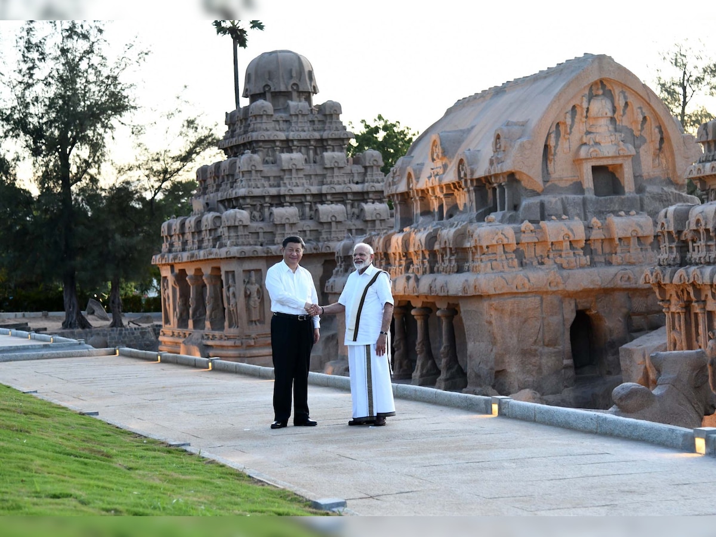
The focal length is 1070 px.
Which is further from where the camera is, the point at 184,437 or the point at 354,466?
the point at 184,437

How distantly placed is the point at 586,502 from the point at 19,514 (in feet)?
11.2

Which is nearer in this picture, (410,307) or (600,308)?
(600,308)

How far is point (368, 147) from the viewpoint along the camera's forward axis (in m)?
45.4

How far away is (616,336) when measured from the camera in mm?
20719

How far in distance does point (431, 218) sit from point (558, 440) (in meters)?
14.6

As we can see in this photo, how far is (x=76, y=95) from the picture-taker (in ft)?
138

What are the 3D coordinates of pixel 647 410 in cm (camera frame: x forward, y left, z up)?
(1291, -348, -171)

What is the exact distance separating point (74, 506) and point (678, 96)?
35900 millimetres

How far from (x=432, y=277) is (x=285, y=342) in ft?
33.1

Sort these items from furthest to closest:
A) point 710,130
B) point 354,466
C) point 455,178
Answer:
point 455,178 → point 710,130 → point 354,466

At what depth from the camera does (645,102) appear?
21.3m

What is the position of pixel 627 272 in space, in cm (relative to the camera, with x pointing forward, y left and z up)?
(2002, -504, -7)

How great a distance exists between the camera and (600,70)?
20.5m

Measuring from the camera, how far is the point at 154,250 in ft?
145

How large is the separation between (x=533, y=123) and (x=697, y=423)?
7.74 meters

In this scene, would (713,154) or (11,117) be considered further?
(11,117)

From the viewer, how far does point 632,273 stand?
2003 centimetres

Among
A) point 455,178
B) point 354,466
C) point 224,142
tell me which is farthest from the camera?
point 224,142

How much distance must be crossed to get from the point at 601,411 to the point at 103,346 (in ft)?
105

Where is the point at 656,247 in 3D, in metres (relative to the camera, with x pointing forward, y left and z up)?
(20.52, -5.70, 0.39)

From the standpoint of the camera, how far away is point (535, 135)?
19922 millimetres

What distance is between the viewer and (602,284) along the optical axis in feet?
65.3
